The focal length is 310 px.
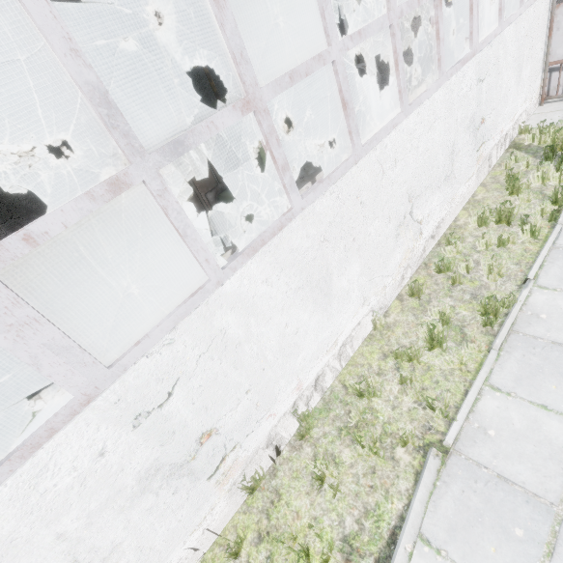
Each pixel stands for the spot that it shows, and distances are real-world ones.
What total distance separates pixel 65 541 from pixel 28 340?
6.08ft

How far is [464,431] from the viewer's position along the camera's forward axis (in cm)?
372

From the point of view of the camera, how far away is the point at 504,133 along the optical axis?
25.8 ft

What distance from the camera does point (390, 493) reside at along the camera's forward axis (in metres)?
3.51

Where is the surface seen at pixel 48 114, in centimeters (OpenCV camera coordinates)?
(-1169, -836, 1579)

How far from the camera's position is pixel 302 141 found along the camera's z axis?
13035 millimetres

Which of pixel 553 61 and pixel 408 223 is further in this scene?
pixel 553 61

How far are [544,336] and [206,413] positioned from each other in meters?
4.56

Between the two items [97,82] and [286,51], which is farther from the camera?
[286,51]

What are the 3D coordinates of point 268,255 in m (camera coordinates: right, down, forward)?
(-0.14, -0.29, 3.45)

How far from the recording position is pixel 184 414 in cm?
312

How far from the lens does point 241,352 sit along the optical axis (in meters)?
3.47

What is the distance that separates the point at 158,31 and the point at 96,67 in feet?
13.2

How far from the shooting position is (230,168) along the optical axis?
33.5 ft

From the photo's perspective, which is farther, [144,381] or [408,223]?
[408,223]

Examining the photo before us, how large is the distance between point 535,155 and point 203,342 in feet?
29.2

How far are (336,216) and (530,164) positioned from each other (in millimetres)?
6275

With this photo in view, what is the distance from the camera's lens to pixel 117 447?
2.71 m

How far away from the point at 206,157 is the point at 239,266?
754 cm

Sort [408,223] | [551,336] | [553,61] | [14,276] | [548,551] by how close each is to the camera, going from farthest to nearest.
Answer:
[553,61], [14,276], [408,223], [551,336], [548,551]

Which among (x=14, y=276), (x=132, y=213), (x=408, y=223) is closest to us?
(x=408, y=223)

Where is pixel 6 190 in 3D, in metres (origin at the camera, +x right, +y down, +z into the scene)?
(-13.47, -4.42, 15.25)

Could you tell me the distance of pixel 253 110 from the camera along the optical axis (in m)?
2.99
